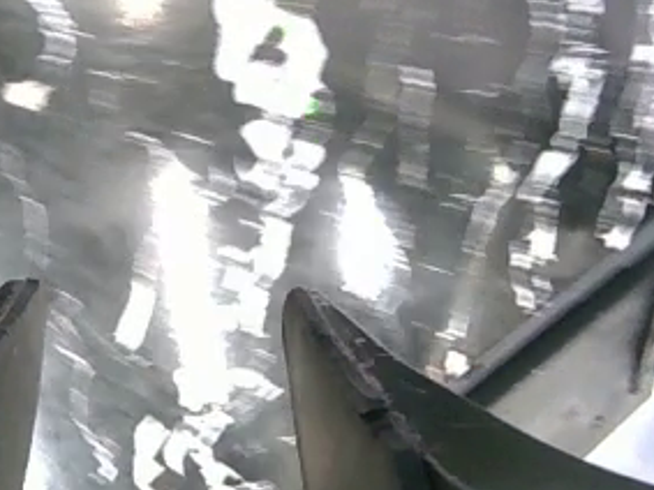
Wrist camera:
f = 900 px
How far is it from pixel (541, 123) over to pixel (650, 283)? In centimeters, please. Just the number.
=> 18.4
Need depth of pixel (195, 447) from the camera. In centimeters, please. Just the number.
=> 26.9
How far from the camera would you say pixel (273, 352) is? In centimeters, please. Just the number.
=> 27.3
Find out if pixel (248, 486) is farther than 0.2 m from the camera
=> Yes
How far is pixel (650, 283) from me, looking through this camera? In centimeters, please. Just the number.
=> 47.4
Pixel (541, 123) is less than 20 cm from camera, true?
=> No
